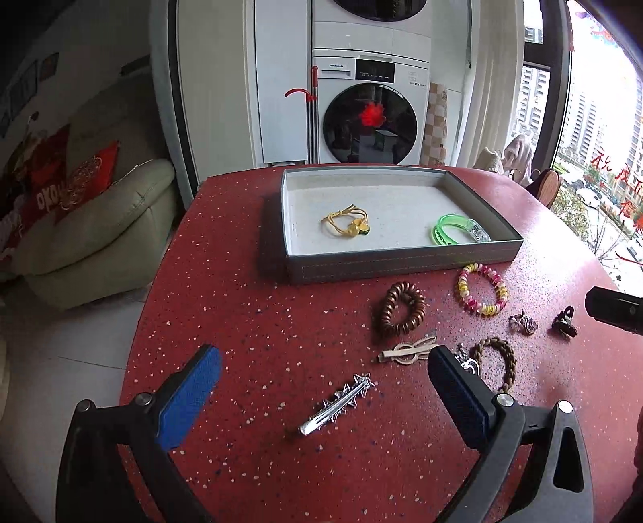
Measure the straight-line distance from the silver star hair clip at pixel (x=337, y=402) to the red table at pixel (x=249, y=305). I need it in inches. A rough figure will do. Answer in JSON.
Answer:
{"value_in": 5}
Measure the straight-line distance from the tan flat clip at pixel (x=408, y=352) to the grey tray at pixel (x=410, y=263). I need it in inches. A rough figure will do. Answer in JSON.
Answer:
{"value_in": 4}
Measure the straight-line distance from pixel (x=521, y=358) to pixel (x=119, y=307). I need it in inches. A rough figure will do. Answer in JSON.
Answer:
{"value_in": 52}
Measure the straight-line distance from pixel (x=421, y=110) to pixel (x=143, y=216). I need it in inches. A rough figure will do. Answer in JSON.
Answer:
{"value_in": 53}
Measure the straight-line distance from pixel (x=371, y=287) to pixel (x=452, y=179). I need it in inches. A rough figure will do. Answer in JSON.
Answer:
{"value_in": 11}
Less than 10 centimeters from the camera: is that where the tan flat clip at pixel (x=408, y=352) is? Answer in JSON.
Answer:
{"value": false}
